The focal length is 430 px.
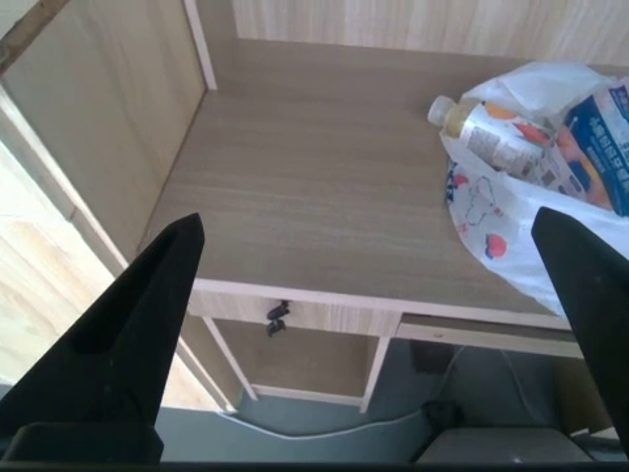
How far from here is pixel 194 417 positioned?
1069 mm

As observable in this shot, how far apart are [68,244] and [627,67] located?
838 millimetres

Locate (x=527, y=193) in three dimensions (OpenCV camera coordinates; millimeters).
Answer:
(192, -38, 387)

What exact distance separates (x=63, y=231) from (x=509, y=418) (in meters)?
1.047

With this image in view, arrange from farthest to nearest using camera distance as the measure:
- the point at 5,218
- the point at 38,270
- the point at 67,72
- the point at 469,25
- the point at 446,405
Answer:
1. the point at 446,405
2. the point at 469,25
3. the point at 38,270
4. the point at 5,218
5. the point at 67,72

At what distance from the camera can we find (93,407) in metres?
0.074

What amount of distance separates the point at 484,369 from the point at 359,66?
82.1 cm

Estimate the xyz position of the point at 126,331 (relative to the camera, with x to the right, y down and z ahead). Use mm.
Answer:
(-37, 19, 86)

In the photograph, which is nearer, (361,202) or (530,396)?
(361,202)

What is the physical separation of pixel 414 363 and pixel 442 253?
70.3cm

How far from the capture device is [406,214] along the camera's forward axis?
0.524 metres

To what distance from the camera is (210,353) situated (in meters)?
0.785

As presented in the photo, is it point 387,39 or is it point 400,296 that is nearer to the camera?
point 400,296

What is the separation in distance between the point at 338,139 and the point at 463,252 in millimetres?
229

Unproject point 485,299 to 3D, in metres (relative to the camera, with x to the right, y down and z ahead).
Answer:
(0.182, 0.068, 0.456)

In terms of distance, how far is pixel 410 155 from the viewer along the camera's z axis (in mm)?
581

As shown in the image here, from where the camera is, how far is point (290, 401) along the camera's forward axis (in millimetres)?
1080

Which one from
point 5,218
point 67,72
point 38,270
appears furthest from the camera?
point 38,270

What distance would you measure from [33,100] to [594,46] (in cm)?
76.0

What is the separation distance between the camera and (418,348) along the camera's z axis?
113.8cm

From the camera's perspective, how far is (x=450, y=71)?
2.254 feet

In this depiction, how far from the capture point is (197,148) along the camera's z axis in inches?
23.11

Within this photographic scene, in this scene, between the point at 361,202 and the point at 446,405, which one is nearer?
the point at 361,202
